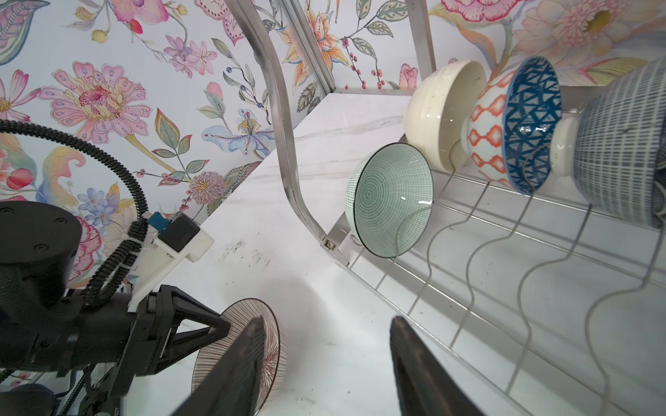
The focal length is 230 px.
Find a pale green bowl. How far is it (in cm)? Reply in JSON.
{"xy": [389, 185], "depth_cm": 26.5}
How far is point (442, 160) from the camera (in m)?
0.256
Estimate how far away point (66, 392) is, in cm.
41.0
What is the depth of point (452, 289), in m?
0.244
